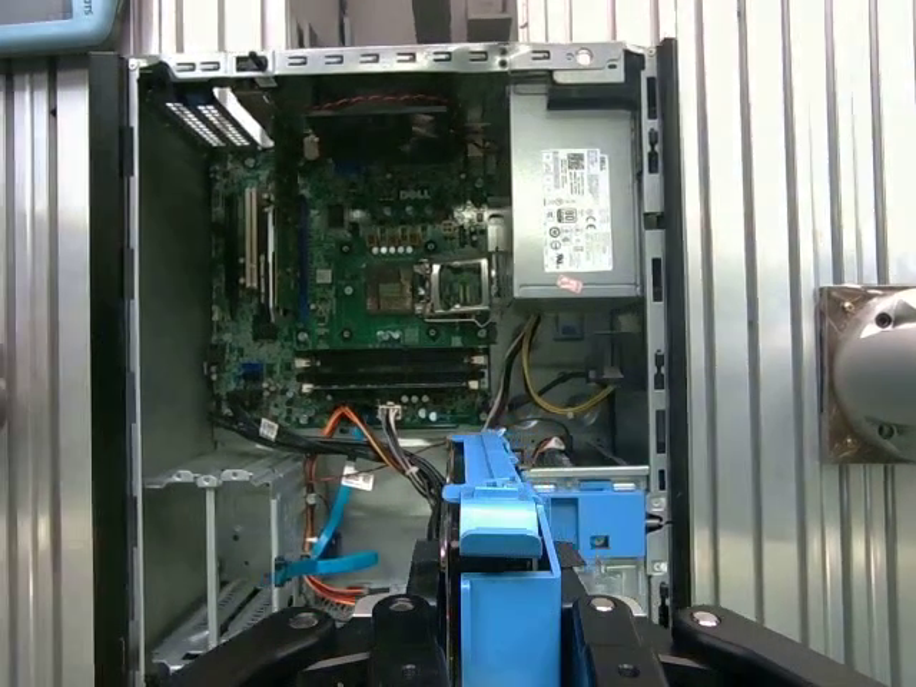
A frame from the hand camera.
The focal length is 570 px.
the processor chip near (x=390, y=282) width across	0.039 m
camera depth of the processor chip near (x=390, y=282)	0.493 m
